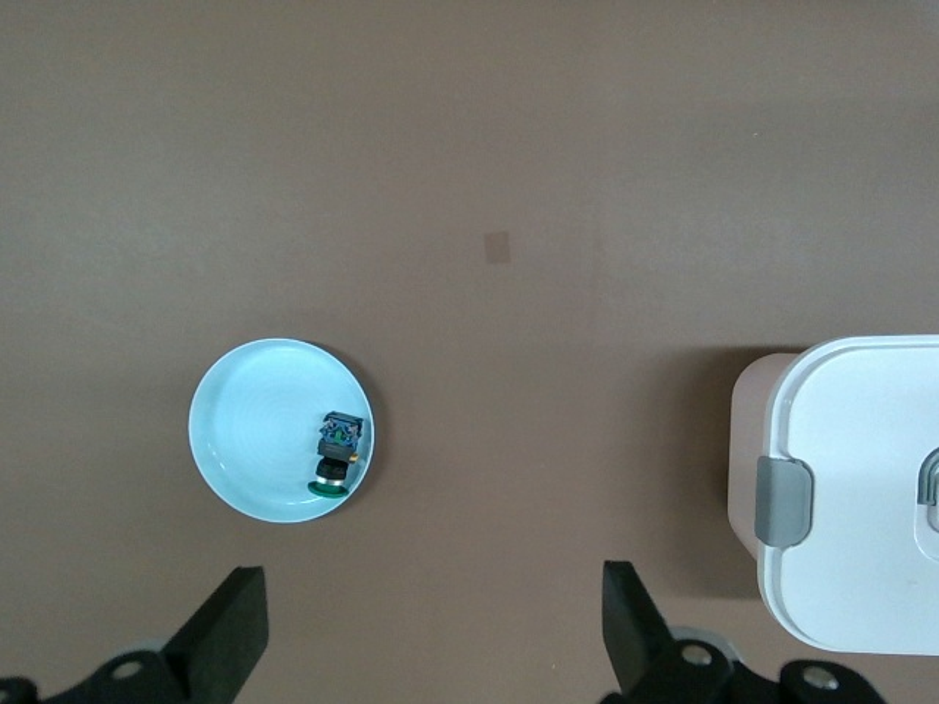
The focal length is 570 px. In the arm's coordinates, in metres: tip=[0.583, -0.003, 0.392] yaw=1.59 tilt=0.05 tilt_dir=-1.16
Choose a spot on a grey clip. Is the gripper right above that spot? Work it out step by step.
Grey clip: pixel (784, 480)
Where the gripper would land: (481, 378)
Offset right in the picture ≈ 0.222 m
Offset up in the picture ≈ -0.056 m
Picture right, in the arm's axes = (cos(yaw), sin(yaw)) = (cos(1.59), sin(1.59)) = (-0.019, 1.000)
Picture up, in the arm's axes = (-sin(yaw), cos(yaw)) = (-1.000, -0.019)
Move = offset right * picture right + offset up * picture up = 0.222 * (-0.019, 1.000) + (-0.056) * (-1.000, -0.019) = (0.052, 0.223) m
New position = tip + move = (0.583, -0.003) + (0.052, 0.223) = (0.635, 0.220) m
Distance to move = sqrt(0.052^2 + 0.223^2) = 0.229 m
Lined up (within 0.02 m)? 0.229 >= 0.02, so no
